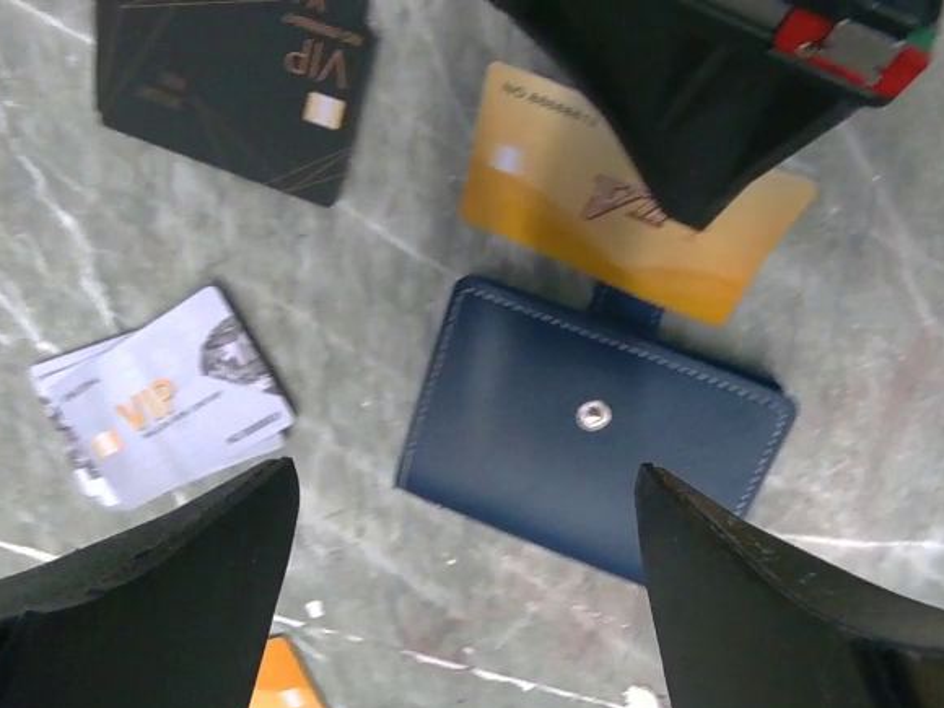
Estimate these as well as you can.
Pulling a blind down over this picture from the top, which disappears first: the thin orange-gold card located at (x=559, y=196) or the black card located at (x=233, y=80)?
the black card
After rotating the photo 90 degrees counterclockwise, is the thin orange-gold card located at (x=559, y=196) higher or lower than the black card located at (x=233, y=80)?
higher
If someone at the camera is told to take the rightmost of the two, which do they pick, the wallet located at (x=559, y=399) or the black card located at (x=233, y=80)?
the wallet
